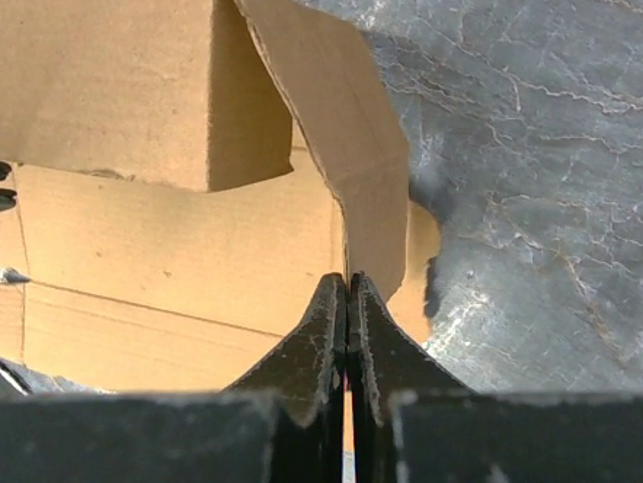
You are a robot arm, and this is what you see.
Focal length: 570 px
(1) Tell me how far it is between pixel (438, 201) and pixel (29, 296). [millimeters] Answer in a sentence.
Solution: The distance from pixel (438, 201) to pixel (29, 296) is 218 mm.
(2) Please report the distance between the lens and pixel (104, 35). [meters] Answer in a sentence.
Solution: In this image, the depth of pixel (104, 35) is roughly 0.136 m.
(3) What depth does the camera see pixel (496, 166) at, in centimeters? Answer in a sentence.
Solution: The depth of pixel (496, 166) is 21.6 cm.
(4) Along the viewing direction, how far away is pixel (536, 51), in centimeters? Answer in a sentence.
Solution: Pixel (536, 51) appears at a camera distance of 20.1 cm.
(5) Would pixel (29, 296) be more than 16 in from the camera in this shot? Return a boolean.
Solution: false
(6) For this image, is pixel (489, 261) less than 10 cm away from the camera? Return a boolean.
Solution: false
